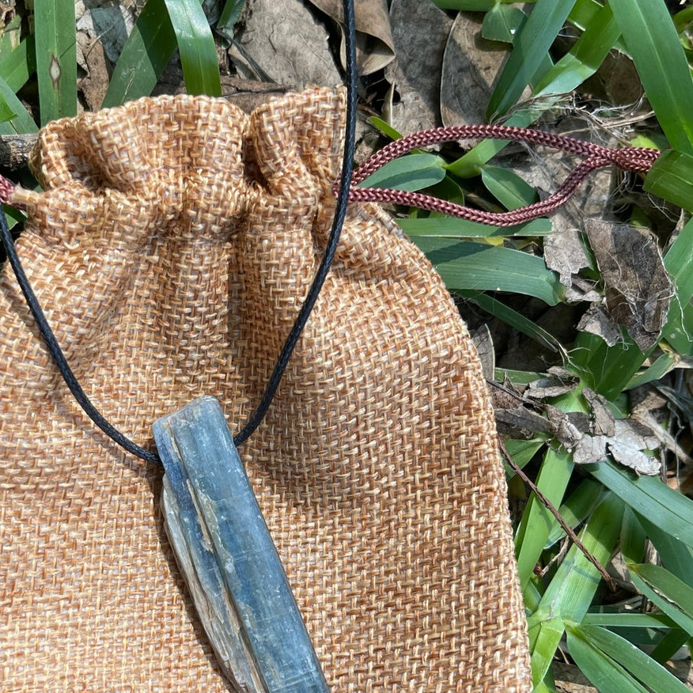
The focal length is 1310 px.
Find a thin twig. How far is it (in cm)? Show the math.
Pixel: (558, 519)
Endpoints: (497, 443), (615, 589)
Span in the image = sqrt((615 - 497)**2 + (589 - 443)**2) = 188 px
Actual span ~ 3.3 cm
Depth = focal length * actual span / span in the image = 1310 * 3.3 / 188 = 23.0 cm
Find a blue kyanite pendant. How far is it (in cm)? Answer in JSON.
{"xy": [235, 566], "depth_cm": 21.2}
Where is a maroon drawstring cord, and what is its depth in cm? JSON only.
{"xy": [522, 138], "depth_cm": 21.9}
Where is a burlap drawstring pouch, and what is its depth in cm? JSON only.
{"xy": [325, 471], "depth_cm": 22.0}
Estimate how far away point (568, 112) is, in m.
0.23
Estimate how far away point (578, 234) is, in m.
0.23
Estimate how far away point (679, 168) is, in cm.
21.8
